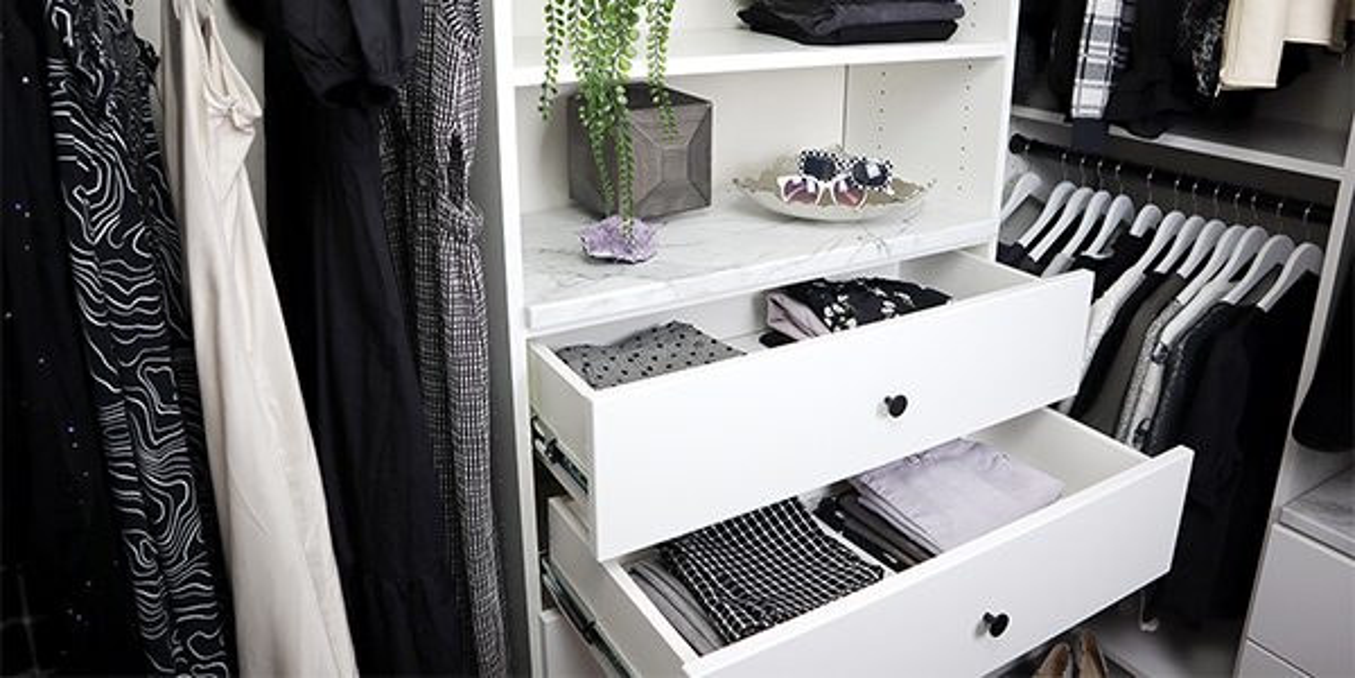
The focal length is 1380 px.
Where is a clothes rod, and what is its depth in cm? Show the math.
Position in the image: (1175, 181)
Opposite edges: (1008, 143), (1331, 218)
Span in pixels = √((1331 - 1008)² + (218 - 143)²) = 332 px
Actual span ≈ 53.4 cm
Depth = focal length × actual span / span in pixels = 1380 × 53.4 / 332 = 222.0 cm
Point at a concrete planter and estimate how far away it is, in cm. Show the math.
Position in the image: (653, 157)
Opposite edges: (570, 170), (710, 148)
Span in pixels = √((710 - 570)² + (170 - 148)²) = 142 px
Actual span ≈ 21.2 cm
Depth = focal length × actual span / span in pixels = 1380 × 21.2 / 142 = 206.0 cm
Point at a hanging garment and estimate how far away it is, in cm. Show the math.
Position in the image: (1236, 455)
Opposite edges: (1195, 622), (1308, 274)
Span in pixels = √((1308 - 1195)² + (622 - 274)²) = 366 px
Actual span ≈ 55.8 cm
Depth = focal length × actual span / span in pixels = 1380 × 55.8 / 366 = 210.4 cm
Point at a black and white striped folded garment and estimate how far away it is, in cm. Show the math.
Position in the image: (764, 568)
Opposite edges: (669, 570), (879, 566)
Span in pixels = √((879 - 669)² + (570 - 566)²) = 210 px
Actual span ≈ 28.1 cm
Depth = focal length × actual span / span in pixels = 1380 × 28.1 / 210 = 184.7 cm
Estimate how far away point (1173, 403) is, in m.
2.112
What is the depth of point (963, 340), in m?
1.887
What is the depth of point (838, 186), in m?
2.122
